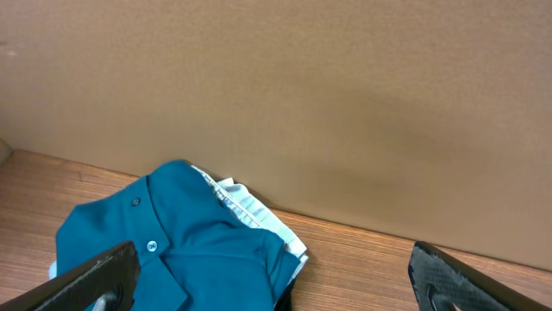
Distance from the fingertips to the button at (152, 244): 26.9 cm.
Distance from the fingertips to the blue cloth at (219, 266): 24.9 cm.
